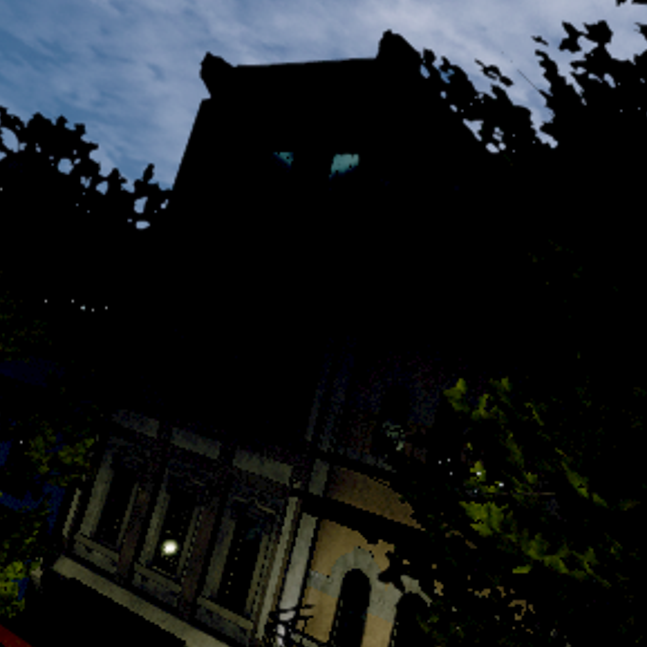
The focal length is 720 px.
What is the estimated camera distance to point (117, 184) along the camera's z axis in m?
14.8

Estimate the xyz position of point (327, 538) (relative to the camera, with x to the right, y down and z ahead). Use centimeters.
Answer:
(9, 322, 1241)

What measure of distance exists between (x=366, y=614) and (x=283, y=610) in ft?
4.32

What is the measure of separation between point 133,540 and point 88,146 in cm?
725

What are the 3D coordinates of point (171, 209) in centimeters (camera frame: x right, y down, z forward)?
(-338, -269, 1581)

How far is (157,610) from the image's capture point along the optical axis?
13.5m

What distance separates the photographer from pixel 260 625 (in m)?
12.5

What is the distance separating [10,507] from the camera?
16332 millimetres

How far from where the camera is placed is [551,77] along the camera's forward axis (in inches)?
256

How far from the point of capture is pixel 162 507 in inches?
563

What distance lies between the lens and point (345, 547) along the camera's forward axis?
12.2 metres

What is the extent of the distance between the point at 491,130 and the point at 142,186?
38.2 feet

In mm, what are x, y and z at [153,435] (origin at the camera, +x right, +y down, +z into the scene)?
(-3271, 1935, 14677)

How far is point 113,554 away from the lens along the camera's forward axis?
14641mm

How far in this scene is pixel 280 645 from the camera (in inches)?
463
